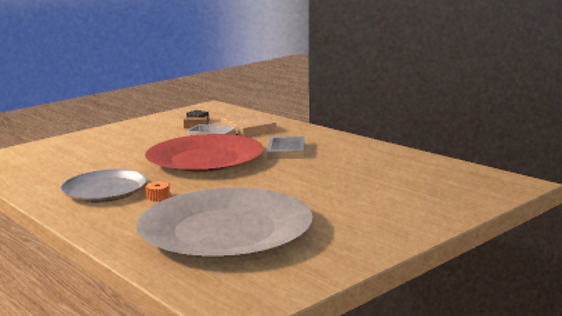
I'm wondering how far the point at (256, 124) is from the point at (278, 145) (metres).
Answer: 0.108 m
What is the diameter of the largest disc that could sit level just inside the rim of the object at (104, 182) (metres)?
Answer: 0.129 m
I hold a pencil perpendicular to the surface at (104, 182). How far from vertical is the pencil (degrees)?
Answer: 2°
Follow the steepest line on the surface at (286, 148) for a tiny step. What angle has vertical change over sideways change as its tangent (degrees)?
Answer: 2°
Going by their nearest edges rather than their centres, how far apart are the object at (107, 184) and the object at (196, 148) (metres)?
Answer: 0.034 m
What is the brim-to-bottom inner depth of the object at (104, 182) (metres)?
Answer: 0.010 m
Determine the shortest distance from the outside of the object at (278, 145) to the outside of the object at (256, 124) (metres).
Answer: 0.067 m
